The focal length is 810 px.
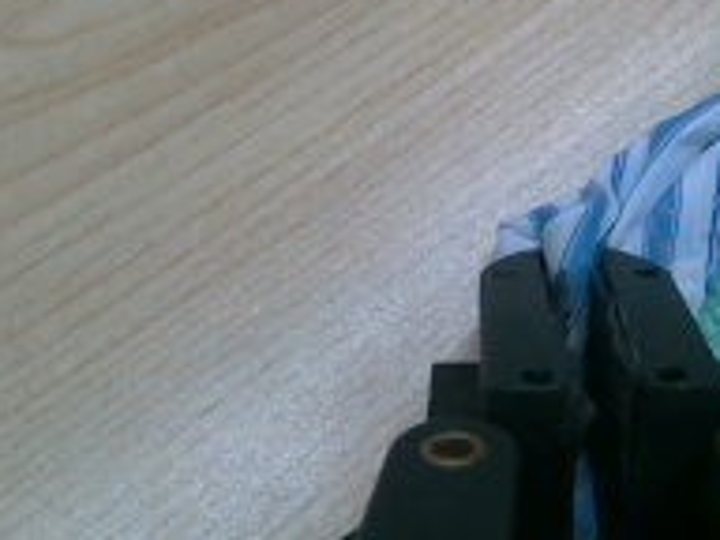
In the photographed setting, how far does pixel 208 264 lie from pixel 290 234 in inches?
0.46

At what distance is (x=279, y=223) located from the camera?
0.12 m

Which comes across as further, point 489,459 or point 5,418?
point 5,418

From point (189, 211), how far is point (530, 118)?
5.0cm

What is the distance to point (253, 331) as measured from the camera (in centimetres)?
11.2

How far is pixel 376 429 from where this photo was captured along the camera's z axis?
0.11m

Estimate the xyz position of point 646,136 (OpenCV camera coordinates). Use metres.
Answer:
(0.035, -0.016, 0.094)

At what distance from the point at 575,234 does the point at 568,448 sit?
0.090ft

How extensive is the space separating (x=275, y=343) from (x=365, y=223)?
20 millimetres

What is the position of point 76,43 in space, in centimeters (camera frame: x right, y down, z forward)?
(-4.0, -3.3, 12.4)

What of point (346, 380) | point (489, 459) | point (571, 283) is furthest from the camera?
point (346, 380)

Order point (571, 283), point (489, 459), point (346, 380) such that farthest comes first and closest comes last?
point (346, 380), point (571, 283), point (489, 459)

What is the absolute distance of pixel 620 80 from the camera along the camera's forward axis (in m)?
0.12

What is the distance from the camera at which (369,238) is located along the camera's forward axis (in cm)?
11.4

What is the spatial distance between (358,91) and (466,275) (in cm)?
3.1

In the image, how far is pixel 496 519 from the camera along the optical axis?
0.06 metres

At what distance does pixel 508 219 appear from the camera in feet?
0.37

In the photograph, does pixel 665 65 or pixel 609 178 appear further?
pixel 665 65

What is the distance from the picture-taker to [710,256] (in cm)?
8.6

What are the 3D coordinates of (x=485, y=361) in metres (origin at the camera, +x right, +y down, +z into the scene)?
(0.012, 0.009, 0.076)

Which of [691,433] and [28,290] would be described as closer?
[691,433]

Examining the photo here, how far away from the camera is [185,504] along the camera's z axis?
0.352 ft

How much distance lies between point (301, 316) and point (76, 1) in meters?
0.06
